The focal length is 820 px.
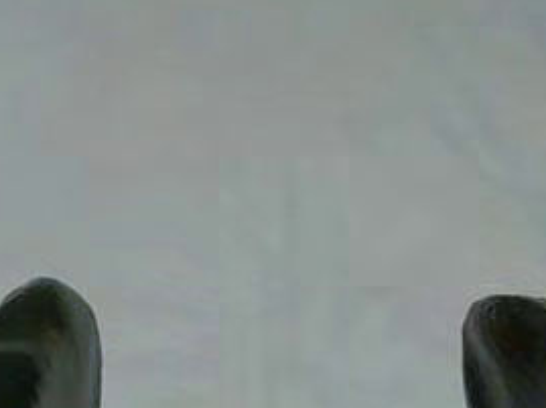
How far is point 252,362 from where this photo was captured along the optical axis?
296mm

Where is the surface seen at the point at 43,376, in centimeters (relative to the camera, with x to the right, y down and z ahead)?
(-2.1, 1.6, 7.3)

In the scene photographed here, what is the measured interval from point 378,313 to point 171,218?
9.9 centimetres

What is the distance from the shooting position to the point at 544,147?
0.498 m

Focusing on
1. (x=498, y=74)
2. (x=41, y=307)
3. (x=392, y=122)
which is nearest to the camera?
(x=41, y=307)

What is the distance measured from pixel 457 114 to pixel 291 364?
0.871 ft

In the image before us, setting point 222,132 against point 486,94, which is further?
point 486,94

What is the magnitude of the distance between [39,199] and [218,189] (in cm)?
8.3

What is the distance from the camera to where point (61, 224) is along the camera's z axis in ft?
1.133

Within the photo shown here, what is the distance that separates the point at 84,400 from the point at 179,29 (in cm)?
49.2

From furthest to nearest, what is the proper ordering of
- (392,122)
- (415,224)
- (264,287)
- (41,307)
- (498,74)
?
(498,74), (392,122), (415,224), (264,287), (41,307)

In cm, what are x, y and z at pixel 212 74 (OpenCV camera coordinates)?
(-3.8, -7.8, 51.0)

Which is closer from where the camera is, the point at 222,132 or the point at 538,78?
the point at 222,132

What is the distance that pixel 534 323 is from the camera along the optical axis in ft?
0.298

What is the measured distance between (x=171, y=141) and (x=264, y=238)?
91mm

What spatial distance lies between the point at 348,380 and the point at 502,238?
140mm

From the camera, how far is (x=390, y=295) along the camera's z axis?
1.136 ft

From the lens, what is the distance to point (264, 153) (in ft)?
1.419

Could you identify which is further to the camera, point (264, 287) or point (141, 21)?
point (141, 21)

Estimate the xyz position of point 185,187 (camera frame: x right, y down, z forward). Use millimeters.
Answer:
(-41, -7, 388)

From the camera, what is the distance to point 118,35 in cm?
53.6

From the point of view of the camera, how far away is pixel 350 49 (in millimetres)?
582

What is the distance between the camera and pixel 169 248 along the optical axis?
13.60 inches
